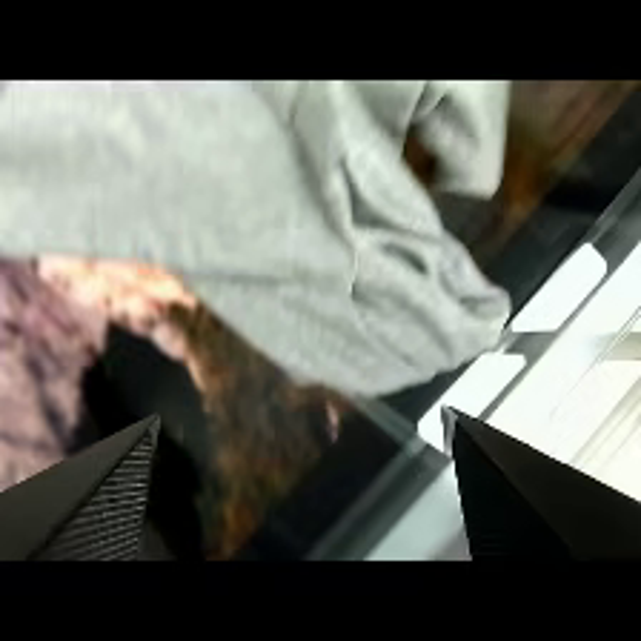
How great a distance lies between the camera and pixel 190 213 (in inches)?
13.70

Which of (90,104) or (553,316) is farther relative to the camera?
(553,316)

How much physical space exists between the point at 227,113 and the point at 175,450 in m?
0.182

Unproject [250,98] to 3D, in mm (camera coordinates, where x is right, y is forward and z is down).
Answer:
(-24, 343, -117)

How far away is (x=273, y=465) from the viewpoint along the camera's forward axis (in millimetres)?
406

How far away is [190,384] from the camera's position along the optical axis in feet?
1.225

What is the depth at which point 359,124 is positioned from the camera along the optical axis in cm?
36.6

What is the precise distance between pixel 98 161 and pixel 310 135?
4.27 inches

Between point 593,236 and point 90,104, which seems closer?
point 90,104

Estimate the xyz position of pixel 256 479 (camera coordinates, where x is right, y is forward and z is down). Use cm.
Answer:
(-2.5, 40.4, 8.7)

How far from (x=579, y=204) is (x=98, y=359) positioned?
31.0 cm

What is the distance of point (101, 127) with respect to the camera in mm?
323

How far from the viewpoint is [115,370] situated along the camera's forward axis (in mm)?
356

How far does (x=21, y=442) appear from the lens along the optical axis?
0.346 meters

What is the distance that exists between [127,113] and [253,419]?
6.97 inches

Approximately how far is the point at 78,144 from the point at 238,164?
0.256 ft

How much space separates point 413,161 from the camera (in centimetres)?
39.0

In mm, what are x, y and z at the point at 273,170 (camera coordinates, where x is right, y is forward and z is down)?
(-13, 357, -84)

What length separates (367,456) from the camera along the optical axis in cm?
42.8

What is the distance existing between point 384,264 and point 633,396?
0.737 feet
